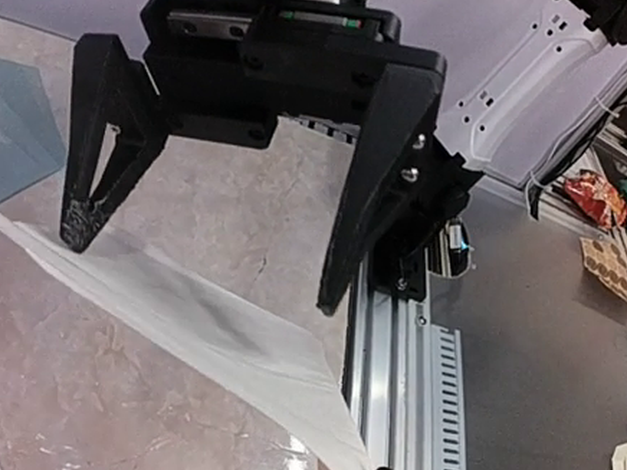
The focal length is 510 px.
Who is nearer to the camera, the surface at [35, 328] or the surface at [587, 171]? Tell me briefly.
=> Closer: the surface at [35, 328]
From where this photo was taken, how far away is the surface at [43, 157]? Measure in millimetres. Tell me briefly.
=> Close to 488 mm.
How much is the distance from the surface at [587, 171] to the surface at [74, 328]? Measure in millimetres. Tell me briefly.
=> Approximately 898 mm.
Give me the range from the camera to the surface at [74, 328]. Measure in millimetres. Tell me briefly.
=> Around 398 mm.
Find the distance between the surface at [360, 341] and the camera. Measure in millimetres. Tell me briefly.
=> Looks like 502 mm.
Do you think the surface at [491, 311] or the surface at [20, 196] is closer to the camera? Answer in a sentence.
=> The surface at [20, 196] is in front.
